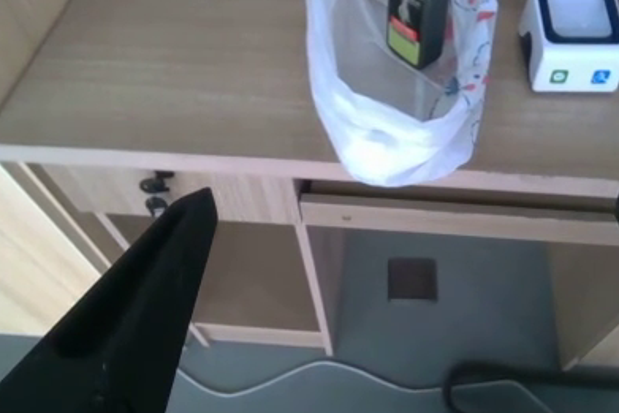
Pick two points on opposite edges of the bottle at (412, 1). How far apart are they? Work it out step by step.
Actual size ≈ 6.2 cm
Edges: (388, 0), (446, 3)
Size in pixels = √((446 − 388)² + (3 − 0)²) = 58 px
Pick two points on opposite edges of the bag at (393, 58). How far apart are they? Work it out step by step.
Actual size ≈ 17.3 cm
Edges: (309, 58), (489, 58)
Size in pixels = 489 − 309 = 180 px
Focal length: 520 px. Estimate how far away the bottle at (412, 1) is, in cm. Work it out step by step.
Depth = focal length × actual size / size in pixels = 520 × 6.2 / 58 = 55.6 cm
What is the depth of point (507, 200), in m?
0.604
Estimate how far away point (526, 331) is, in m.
1.154
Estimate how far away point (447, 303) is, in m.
1.191
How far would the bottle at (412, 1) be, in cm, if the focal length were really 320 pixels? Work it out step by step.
Depth = focal length × actual size / size in pixels = 320 × 6.2 / 58 = 34.2 cm
